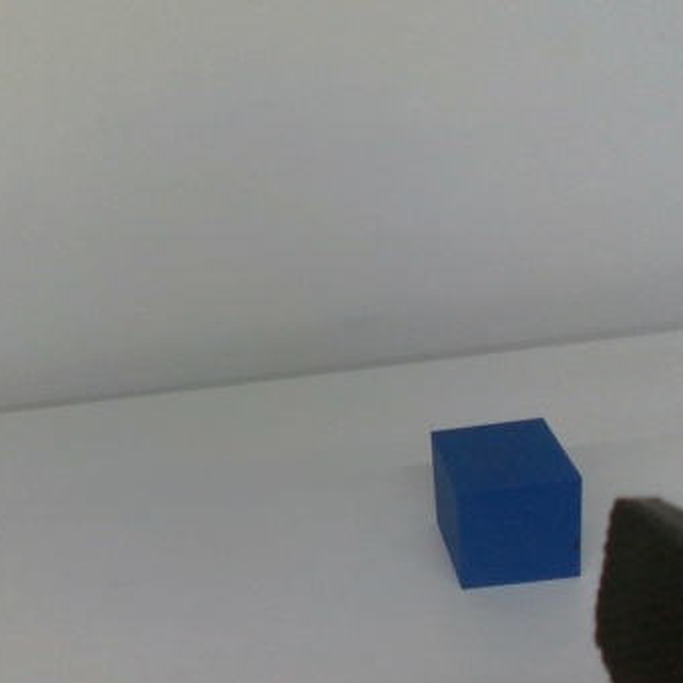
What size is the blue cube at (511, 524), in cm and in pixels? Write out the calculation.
Actual size ≈ 6.7 cm
Edge pixels: (501, 425), (518, 580)
Apparent size = √((518 − 501)² + (580 − 425)²) = 156 px
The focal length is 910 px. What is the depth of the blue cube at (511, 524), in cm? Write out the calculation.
Depth = focal length × actual size / apparent size = 910 × 6.7 / 156 = 39.1 cm
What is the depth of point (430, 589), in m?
0.39
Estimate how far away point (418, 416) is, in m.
0.53
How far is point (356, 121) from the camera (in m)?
0.57
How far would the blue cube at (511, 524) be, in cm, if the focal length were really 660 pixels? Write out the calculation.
Depth = focal length × actual size / apparent size = 660 × 6.7 / 156 = 28.3 cm
